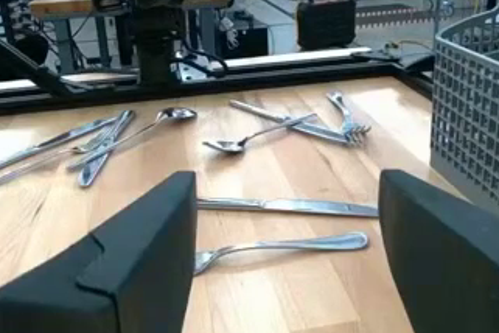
How far is the small shiny spoon at pixel (227, 147) from where the fingertips are?
Answer:
448 mm
If you want to line up with the fork at pixel (355, 240), is it a left or a right move?
Answer:
right
In the direction the fingers point, how far is the fork at pixel (355, 240) ahead of the jaws?
Answer:
235 mm
Seen from my wrist camera, is the fork at pixel (355, 240) above or below my line, and how far?
Answer:
down: 170 mm
